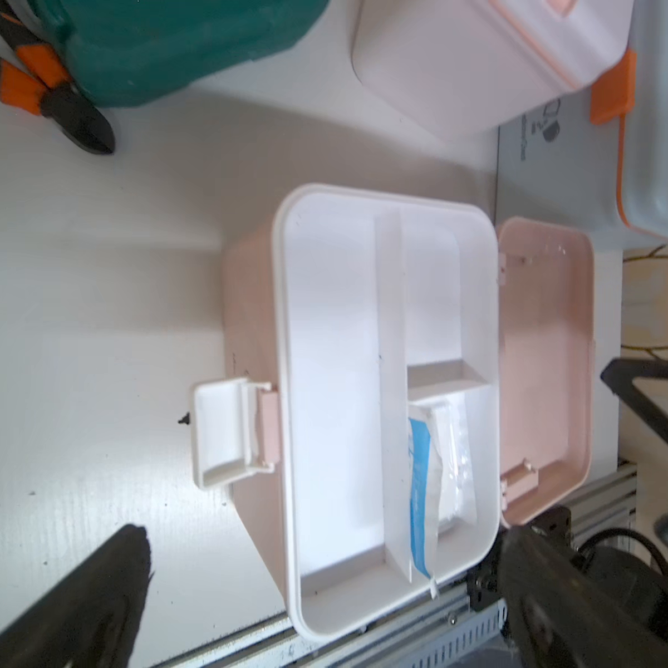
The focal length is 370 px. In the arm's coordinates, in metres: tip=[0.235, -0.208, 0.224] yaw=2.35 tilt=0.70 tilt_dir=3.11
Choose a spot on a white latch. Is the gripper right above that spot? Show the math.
White latch: at (233, 407)
Where the gripper would land: (221, 445)
Offset right in the picture ≈ 0.006 m
Offset up in the picture ≈ 0.017 m
Picture right, in the arm's axes = (cos(yaw), sin(yaw)) = (cos(2.35), sin(2.35)) = (-0.703, 0.711)
Picture up, in the arm's axes = (-sin(yaw), cos(yaw)) = (-0.711, -0.703)
Move = offset right · picture right + offset up · picture up = 0.006 · (-0.703, 0.711) + 0.017 · (-0.711, -0.703) = (-0.016, -0.008) m
Target = tip + move = (0.235, -0.208) + (-0.016, -0.008) = (0.219, -0.216) m
Length of the move = √((-0.016)² + (-0.008)²) = 0.018 m
Lined up (within 0.02 m)? 0.018 < 0.02, so yes
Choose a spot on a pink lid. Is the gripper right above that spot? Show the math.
Pink lid: at (545, 254)
Where the gripper would land: (221, 445)
Offset right in the picture ≈ 0.279 m
Offset up in the picture ≈ 0.112 m
Picture right, in the arm's axes = (cos(yaw), sin(yaw)) = (cos(2.35), sin(2.35)) = (-0.703, 0.711)
Picture up, in the arm's axes = (-sin(yaw), cos(yaw)) = (-0.711, -0.703)
Move = offset right · picture right + offset up · picture up = 0.279 · (-0.703, 0.711) + 0.112 · (-0.711, -0.703) = (-0.276, 0.120) m
Target = tip + move = (0.235, -0.208) + (-0.276, 0.120) = (-0.041, -0.088) m
Length of the move = √((-0.276)² + 0.120²) = 0.301 m
Lined up (within 0.02 m)? 0.301 ≥ 0.02, so no
